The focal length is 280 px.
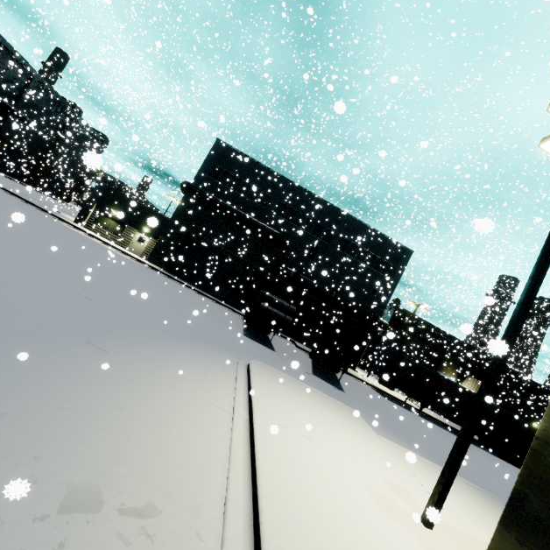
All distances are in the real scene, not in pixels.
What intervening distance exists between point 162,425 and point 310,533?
2.80 meters

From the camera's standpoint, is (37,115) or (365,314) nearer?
(365,314)

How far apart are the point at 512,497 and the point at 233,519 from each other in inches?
203

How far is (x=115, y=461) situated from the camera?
3652 millimetres

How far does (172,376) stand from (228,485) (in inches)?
132

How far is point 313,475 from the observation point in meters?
5.31

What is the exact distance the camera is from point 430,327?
1645 inches

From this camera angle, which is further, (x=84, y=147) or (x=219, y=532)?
(x=84, y=147)

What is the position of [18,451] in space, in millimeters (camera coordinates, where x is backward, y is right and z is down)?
(-3107, -2842, 1957)

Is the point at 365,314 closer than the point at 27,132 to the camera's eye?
Yes

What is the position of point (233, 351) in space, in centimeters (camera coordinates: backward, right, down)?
(-1243, -185, 339)

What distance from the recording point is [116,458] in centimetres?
370

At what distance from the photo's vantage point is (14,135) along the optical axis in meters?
43.5

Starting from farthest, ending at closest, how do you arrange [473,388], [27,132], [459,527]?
[27,132] > [473,388] > [459,527]

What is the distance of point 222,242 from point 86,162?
27204 mm

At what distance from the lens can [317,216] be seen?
3090cm

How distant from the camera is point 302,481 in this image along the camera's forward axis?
16.2ft

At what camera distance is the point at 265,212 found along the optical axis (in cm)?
3008

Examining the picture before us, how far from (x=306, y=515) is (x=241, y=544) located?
121 centimetres

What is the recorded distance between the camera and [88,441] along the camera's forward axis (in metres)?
3.72

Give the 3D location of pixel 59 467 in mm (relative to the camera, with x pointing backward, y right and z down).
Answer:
(-3169, -2442, 2174)

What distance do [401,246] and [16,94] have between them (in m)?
57.8

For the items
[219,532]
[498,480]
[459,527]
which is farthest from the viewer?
[498,480]
